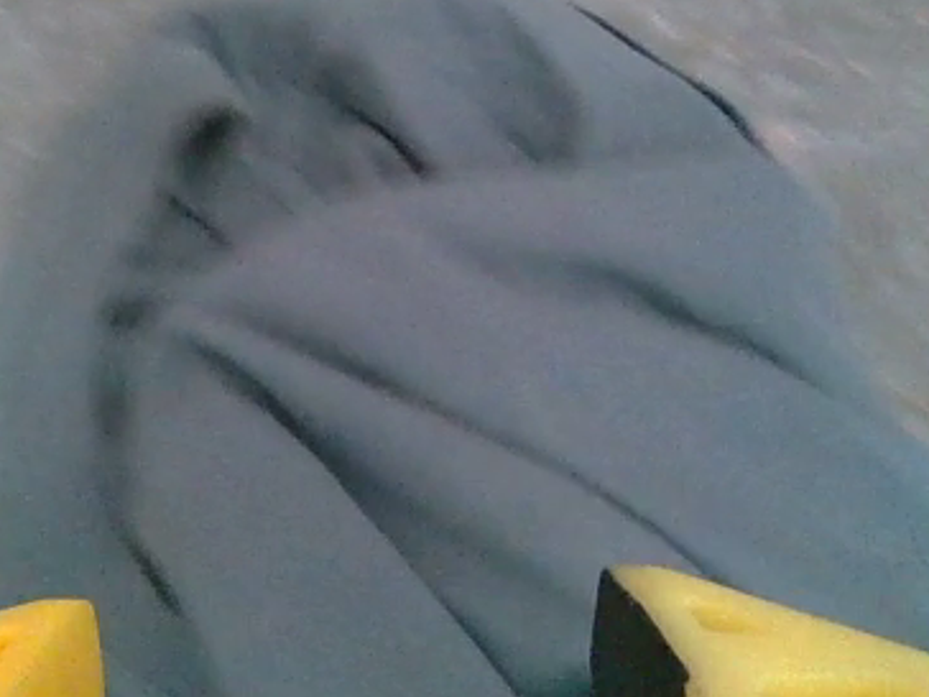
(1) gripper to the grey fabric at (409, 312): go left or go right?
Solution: right
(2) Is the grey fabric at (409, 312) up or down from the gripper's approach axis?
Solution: down
